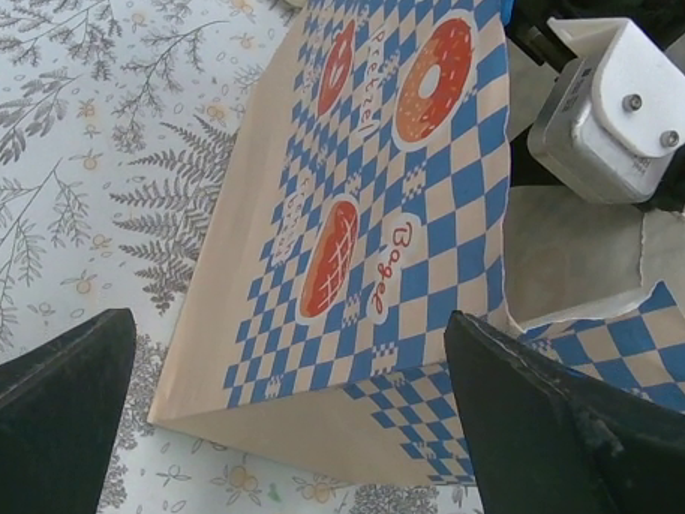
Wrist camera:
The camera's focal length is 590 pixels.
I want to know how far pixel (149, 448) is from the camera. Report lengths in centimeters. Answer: The depth is 35.3 cm.
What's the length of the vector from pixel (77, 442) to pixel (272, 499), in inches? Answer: It's about 11.7 in.
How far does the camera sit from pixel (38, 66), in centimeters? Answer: Estimated at 39.5 cm.
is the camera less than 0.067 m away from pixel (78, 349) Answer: No
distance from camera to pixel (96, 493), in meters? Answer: Approximately 0.121 m.
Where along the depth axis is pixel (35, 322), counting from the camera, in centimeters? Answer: Around 34.3 cm.
